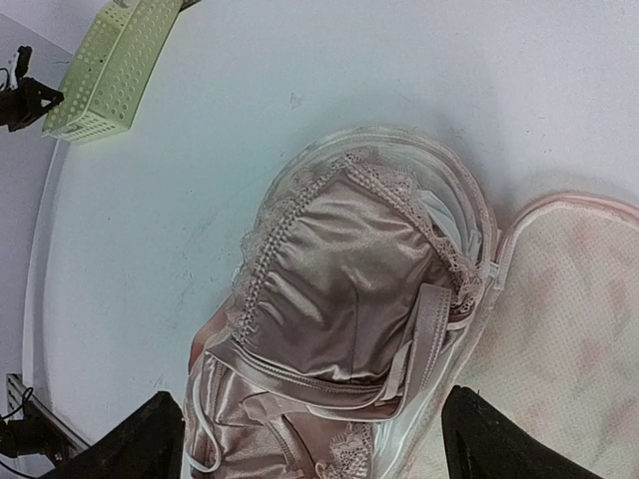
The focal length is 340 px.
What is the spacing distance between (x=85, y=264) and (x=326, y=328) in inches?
15.87

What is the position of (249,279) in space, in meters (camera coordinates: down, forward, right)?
(0.025, 0.215, -0.040)

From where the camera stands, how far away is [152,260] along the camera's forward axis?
0.350m

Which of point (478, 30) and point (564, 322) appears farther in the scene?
point (478, 30)

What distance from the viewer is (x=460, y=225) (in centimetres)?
19.4

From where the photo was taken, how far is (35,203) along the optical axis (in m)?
0.567

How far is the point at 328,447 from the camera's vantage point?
0.191 meters

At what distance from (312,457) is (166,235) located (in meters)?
0.263

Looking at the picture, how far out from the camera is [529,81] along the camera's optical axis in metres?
0.214

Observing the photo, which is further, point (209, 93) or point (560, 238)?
point (209, 93)

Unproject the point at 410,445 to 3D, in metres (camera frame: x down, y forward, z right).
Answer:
(0.135, 0.192, 0.065)

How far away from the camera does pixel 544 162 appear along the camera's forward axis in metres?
0.201

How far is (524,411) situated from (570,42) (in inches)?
11.54

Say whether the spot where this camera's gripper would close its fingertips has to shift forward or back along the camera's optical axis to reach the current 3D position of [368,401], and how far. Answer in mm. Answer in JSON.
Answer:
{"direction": "forward", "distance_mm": 77}

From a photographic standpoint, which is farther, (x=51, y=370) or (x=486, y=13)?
(x=51, y=370)

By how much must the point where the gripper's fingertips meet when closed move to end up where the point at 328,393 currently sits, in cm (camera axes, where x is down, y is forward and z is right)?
(3.7, 9.1, 0.9)

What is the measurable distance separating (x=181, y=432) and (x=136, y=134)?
445mm

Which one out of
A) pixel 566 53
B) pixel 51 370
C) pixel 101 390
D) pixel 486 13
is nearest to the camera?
pixel 566 53

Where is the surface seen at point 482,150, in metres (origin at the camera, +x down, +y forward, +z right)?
(-0.066, 0.224, 0.124)

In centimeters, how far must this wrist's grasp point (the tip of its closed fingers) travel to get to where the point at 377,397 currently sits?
9.0

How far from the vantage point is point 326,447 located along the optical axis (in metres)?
0.192

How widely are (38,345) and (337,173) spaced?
2.071ft

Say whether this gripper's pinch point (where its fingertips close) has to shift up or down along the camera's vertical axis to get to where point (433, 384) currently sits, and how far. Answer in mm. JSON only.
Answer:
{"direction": "down", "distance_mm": 31}

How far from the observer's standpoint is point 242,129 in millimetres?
330

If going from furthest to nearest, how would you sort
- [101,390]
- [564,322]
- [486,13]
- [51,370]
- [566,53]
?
[51,370] → [101,390] → [486,13] → [566,53] → [564,322]

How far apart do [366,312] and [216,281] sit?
156 mm

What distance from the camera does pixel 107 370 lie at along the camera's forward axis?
1.173 feet
